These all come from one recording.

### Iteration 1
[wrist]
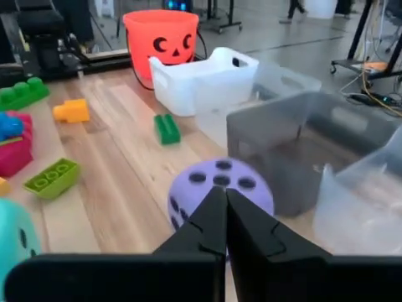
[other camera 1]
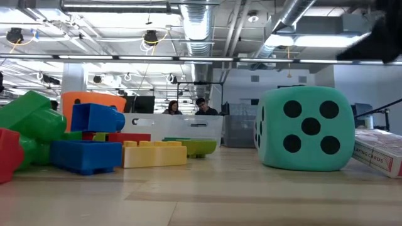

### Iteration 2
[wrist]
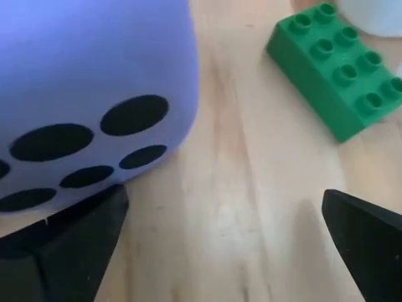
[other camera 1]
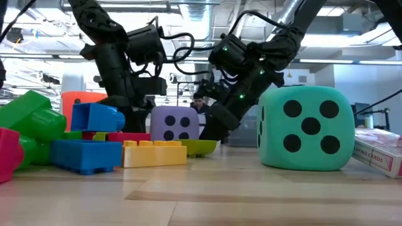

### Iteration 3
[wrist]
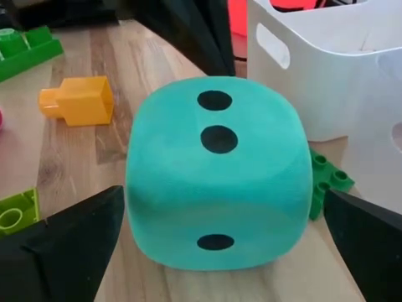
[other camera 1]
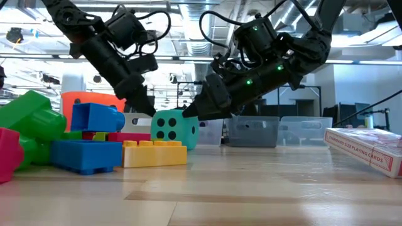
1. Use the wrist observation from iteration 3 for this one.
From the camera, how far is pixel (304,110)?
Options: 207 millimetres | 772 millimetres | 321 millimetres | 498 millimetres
207 millimetres
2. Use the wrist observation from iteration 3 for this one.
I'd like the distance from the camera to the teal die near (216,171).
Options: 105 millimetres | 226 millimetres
105 millimetres
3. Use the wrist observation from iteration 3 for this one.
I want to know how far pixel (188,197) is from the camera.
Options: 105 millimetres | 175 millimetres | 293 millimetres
105 millimetres
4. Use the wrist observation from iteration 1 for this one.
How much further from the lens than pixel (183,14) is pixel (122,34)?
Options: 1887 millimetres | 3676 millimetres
3676 millimetres
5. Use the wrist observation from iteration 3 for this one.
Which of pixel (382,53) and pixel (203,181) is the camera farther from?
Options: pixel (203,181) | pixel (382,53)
pixel (382,53)
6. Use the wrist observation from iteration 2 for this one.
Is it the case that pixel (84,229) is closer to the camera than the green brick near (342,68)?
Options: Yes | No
Yes
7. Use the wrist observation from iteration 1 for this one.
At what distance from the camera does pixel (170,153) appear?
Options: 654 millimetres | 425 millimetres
425 millimetres
